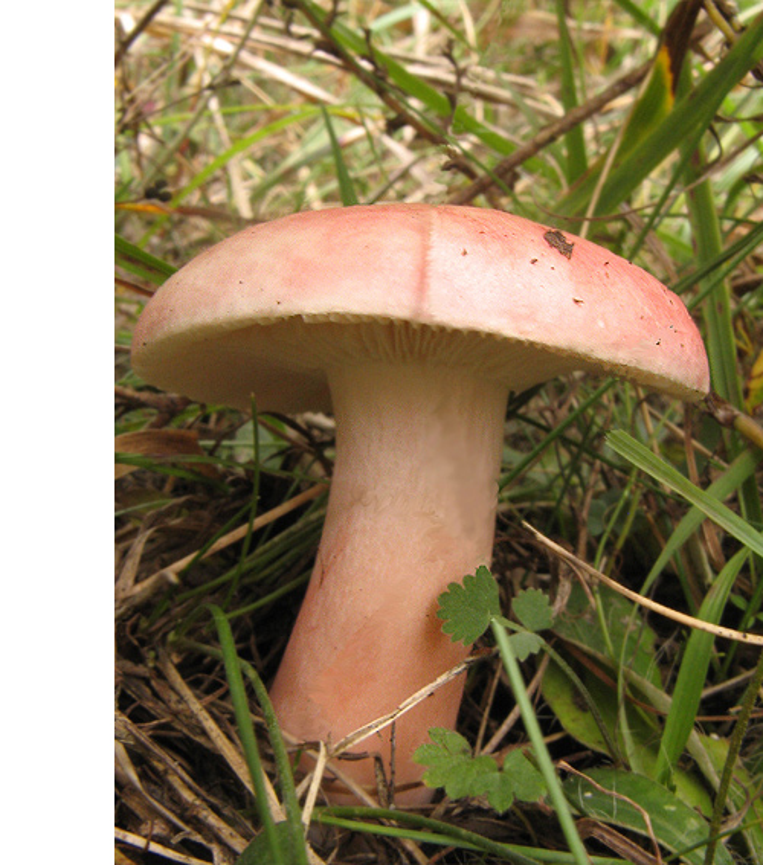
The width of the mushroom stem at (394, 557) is 3.0 cm.
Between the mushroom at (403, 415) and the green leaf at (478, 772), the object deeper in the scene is the mushroom.
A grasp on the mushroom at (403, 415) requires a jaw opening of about 10.1 cm.
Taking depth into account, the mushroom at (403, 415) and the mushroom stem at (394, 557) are 2.6 cm apart.
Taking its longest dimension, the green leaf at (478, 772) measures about 2.1 cm.
